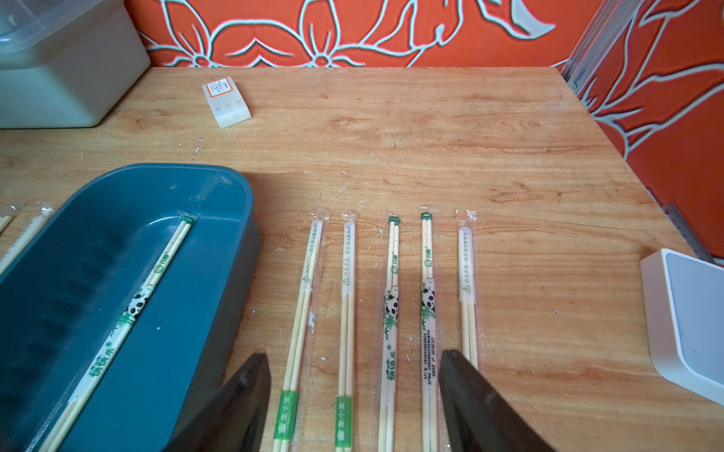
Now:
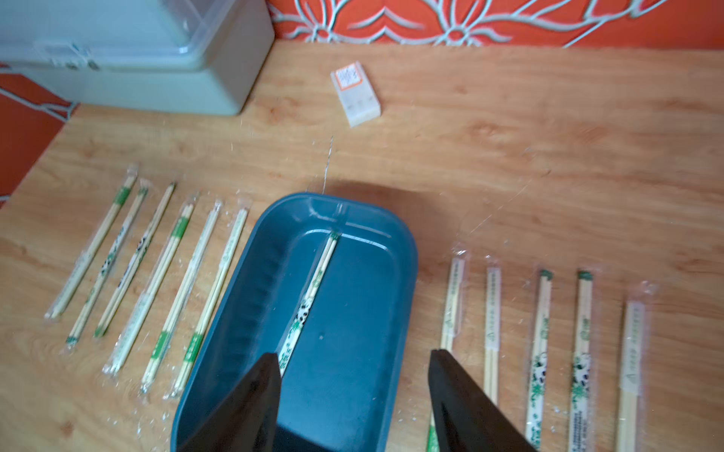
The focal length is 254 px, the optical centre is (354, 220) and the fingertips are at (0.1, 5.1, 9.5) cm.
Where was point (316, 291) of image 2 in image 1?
[159, 277]
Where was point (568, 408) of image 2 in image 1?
[420, 332]
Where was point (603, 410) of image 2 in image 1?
[449, 326]
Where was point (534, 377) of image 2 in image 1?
[386, 310]
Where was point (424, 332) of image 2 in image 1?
[283, 295]
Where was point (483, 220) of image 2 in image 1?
[342, 188]
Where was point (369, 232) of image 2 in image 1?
[226, 209]
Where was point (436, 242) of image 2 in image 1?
[298, 212]
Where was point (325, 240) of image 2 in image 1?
[176, 225]
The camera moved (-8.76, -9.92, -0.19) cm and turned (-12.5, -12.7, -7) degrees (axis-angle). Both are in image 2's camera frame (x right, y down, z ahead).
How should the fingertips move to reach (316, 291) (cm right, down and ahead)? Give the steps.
In image 1: (159, 277)
Lens distortion: small
Corrected for the turn = (159, 277) rotated by (12.5, 12.7, 7) degrees = (237, 199)
Disparity in y = 199 − 291 = -92 px
Pixels from centre = 199 − 220 = -21 px
Depth = (focal length × move down − pixels from centre × move ahead) ÷ disparity = (254 × (-9.92) − (-21) × (-0.19)) ÷ (-92) = (-2519.68 − 3.99) ÷ (-92) = -2523.67 ÷ (-92) = 27.4 cm
Right of the camera ≈ -4.1 cm
Down from the camera ≈ 7.1 cm
From the fingertips = (right, down, depth) − fingertips = (-4.1, 7.1, 27.4) − (0.1, 5.1, 9.5) = (-4.2, 2.0, 17.9) cm
Between the fingers? no
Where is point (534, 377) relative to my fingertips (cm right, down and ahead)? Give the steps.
In image 1: (386, 310)
Lens distortion: small
Corrected for the turn = (386, 310) rotated by (12.5, 12.7, 7) degrees = (434, 261)
Disparity in y = 261 − 377 = -116 px
Pixels from centre = 261 − 220 = 41 px
Depth = (focal length × move down − pixels from centre × move ahead) ÷ disparity = (254 × (-9.92) − 41 × (-0.19)) ÷ (-116) = (-2519.68 − (-7.79)) ÷ (-116) = -2511.89 ÷ (-116) = 21.7 cm
Right of the camera ≈ 15.4 cm
Down from the camera ≈ 12.6 cm
From the fingertips = (right, down, depth) − fingertips = (15.4, 12.6, 21.7) − (0.1, 5.1, 9.5) = (15.3, 7.5, 12.2) cm
Between the fingers? no
